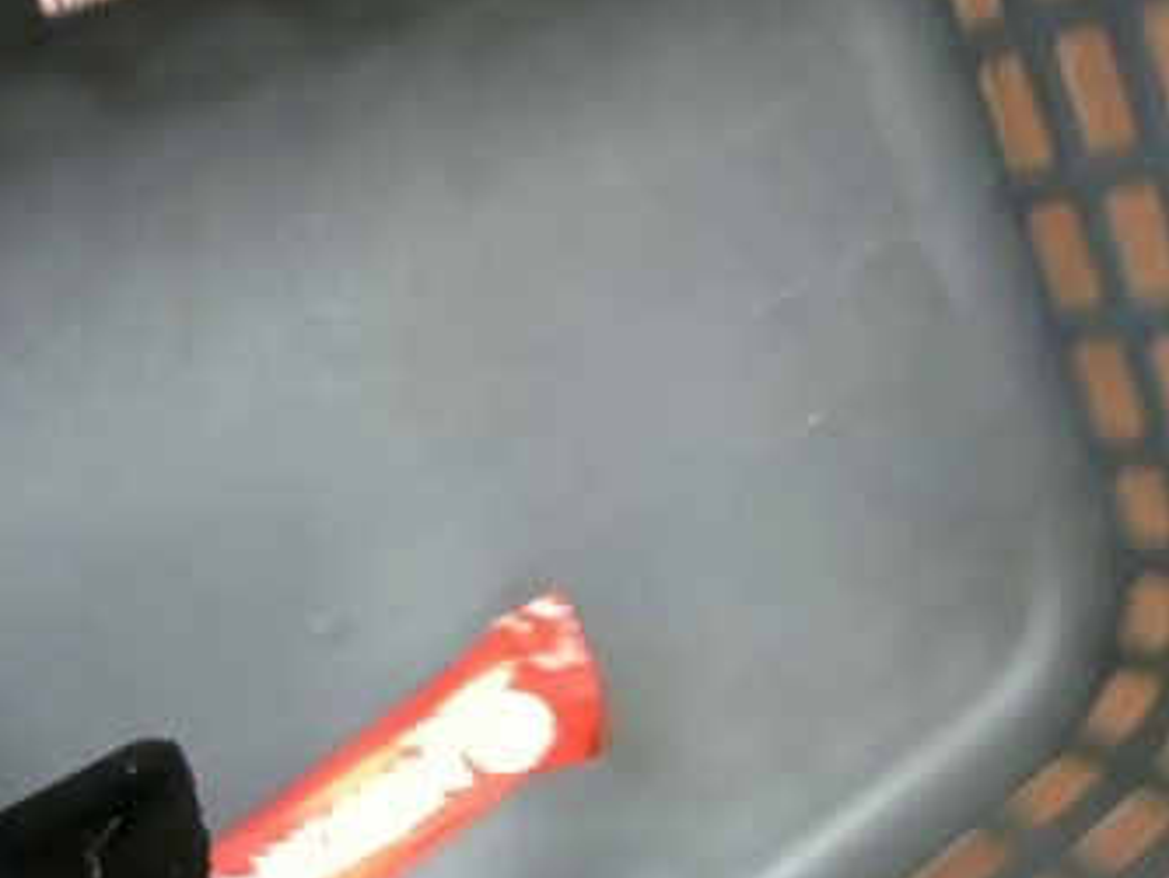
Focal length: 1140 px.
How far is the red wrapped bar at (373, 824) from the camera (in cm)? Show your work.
True size ≈ 2.5 cm
Opposite edges: (326, 759), (406, 870)
Apparent size = √((406 - 326)² + (870 - 759)²) = 137 px
Distance from the camera = focal length × true size / apparent size = 1140 × 2.5 / 137 = 20.8 cm
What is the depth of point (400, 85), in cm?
21.5
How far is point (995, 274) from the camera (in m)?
0.28
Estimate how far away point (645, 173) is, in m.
0.24
